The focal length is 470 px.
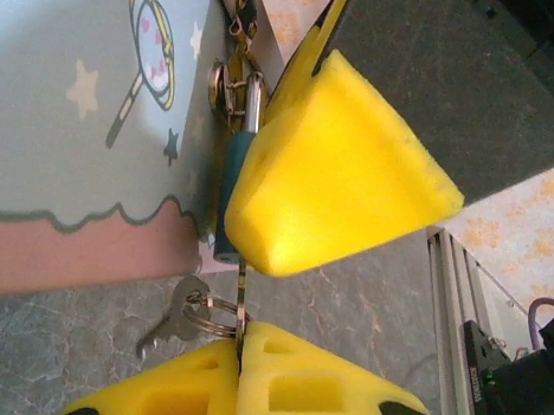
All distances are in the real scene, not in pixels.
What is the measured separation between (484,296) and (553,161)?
630 millimetres

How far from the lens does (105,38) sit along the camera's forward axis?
0.06 metres

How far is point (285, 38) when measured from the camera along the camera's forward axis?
686 mm

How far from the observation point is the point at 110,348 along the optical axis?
20.9 cm

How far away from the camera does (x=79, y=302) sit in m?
0.21

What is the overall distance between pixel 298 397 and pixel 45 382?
0.15 metres

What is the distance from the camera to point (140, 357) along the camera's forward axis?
0.22 m

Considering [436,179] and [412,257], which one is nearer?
[436,179]

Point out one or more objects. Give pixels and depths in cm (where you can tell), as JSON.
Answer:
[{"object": "key", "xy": [242, 302]}, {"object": "hanging padlock", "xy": [233, 172]}, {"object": "tin", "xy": [2, 71], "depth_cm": 4.6}]

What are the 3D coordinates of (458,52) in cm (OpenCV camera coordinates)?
(3.4, -2.9, 8.8)

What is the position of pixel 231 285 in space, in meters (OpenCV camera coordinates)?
(-0.029, 0.049, 0.296)

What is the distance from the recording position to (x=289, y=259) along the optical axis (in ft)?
0.27

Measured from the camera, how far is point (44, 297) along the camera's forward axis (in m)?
0.20

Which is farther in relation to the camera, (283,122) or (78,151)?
(283,122)

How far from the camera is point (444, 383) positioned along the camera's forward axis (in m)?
0.42

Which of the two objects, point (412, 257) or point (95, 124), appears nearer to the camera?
point (95, 124)

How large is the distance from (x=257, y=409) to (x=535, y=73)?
8.0 cm

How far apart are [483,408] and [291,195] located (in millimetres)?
433
